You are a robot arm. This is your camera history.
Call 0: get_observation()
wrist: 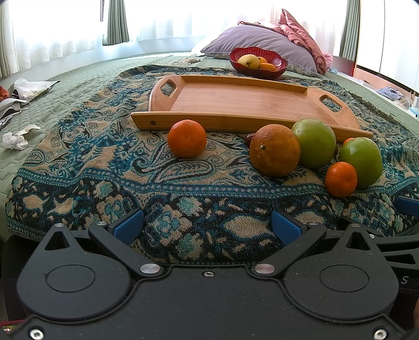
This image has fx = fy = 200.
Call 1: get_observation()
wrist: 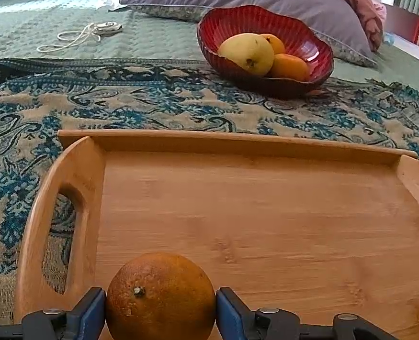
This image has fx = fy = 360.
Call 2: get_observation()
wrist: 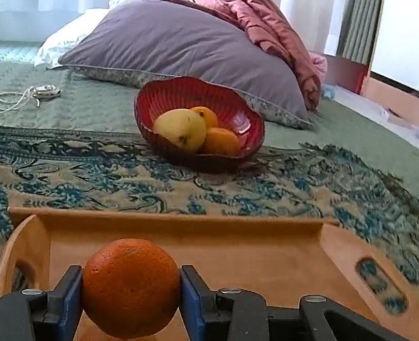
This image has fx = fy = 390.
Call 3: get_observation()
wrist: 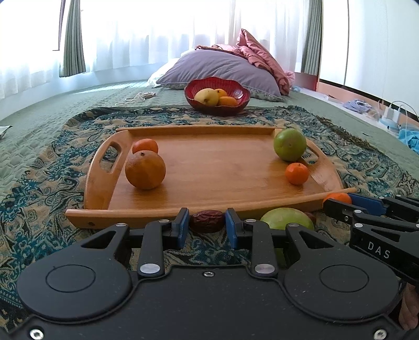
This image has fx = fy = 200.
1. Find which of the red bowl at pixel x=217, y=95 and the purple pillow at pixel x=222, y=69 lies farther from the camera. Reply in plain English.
Of the red bowl at pixel x=217, y=95 and the purple pillow at pixel x=222, y=69, the more remote from the camera is the purple pillow.
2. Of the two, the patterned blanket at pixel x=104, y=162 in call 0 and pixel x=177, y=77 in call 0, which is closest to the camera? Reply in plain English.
Measured from the camera, the closer of the patterned blanket at pixel x=104, y=162 in call 0 and pixel x=177, y=77 in call 0 is the patterned blanket at pixel x=104, y=162 in call 0.
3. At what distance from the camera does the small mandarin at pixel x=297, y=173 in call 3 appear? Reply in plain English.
The picture puts the small mandarin at pixel x=297, y=173 in call 3 at a depth of 25.6 cm.
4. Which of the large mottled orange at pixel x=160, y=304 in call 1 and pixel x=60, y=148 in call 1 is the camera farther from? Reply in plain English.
For the large mottled orange at pixel x=160, y=304 in call 1 versus pixel x=60, y=148 in call 1, the deeper object is pixel x=60, y=148 in call 1.
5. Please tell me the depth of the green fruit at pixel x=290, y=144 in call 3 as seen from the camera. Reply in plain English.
The green fruit at pixel x=290, y=144 in call 3 has a depth from the camera of 30.1 cm.
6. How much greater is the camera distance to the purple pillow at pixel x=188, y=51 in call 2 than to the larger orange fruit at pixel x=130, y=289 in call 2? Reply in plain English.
Behind the larger orange fruit at pixel x=130, y=289 in call 2, at a greater camera distance, sits the purple pillow at pixel x=188, y=51 in call 2, by 85.6 cm.
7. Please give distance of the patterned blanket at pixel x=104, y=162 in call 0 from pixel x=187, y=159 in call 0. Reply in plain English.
Measured in 3D, the distance from the patterned blanket at pixel x=104, y=162 in call 0 to pixel x=187, y=159 in call 0 is 8.8 cm.
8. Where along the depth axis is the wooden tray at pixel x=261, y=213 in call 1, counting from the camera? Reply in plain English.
The wooden tray at pixel x=261, y=213 in call 1 has a depth from the camera of 26.5 cm.
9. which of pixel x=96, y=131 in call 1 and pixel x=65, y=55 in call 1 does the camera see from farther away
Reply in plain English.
Comparing pixel x=96, y=131 in call 1 with pixel x=65, y=55 in call 1, the object at greater depth is pixel x=65, y=55 in call 1.
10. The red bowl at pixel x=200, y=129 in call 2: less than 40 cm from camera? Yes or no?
No.
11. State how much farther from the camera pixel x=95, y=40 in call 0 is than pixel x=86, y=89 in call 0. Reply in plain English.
Depth-wise, pixel x=95, y=40 in call 0 exceeds pixel x=86, y=89 in call 0 by 70.9 cm.
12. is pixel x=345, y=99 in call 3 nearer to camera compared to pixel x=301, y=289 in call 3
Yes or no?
No.
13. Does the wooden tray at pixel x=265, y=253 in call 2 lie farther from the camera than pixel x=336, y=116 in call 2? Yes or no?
No.
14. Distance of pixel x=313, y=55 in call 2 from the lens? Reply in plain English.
Pixel x=313, y=55 in call 2 lies at roughly 156.0 cm from the camera.
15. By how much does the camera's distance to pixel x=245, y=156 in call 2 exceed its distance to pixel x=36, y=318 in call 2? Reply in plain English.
Measured from the camera, pixel x=245, y=156 in call 2 sits behind pixel x=36, y=318 in call 2 by 49.9 cm.
